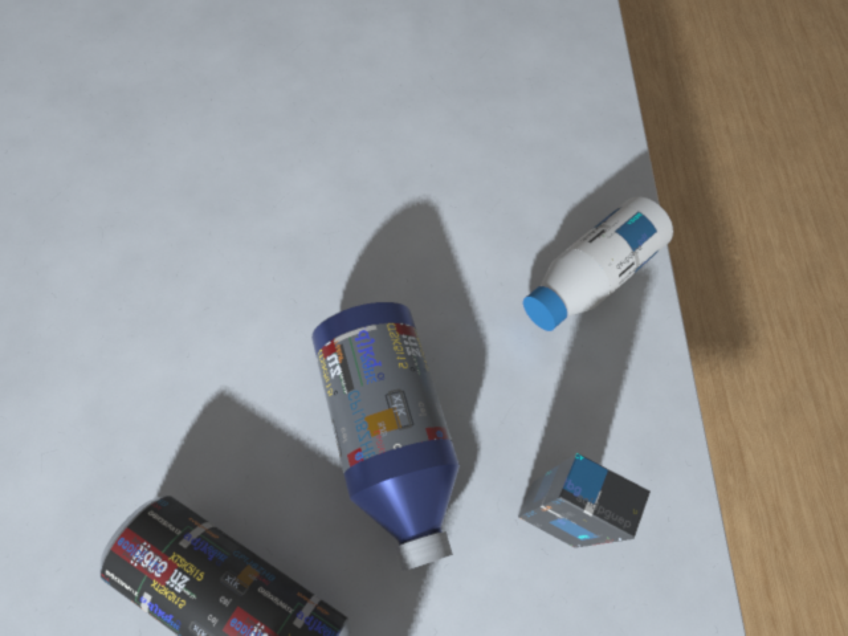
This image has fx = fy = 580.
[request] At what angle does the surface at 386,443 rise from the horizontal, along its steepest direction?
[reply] Approximately 11°
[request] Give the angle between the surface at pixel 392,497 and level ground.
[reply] Approximately 41°
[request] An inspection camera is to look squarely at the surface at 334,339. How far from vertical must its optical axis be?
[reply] Approximately 37°
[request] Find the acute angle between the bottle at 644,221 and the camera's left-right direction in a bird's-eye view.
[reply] Approximately 41°
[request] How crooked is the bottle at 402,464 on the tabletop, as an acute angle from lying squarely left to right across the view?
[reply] Approximately 73°
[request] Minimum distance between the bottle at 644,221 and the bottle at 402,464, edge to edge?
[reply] Approximately 82 millimeters
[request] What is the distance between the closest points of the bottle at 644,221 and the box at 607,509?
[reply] Approximately 101 millimeters
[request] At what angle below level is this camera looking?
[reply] Approximately 66°
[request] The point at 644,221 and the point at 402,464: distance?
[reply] Approximately 247 millimeters
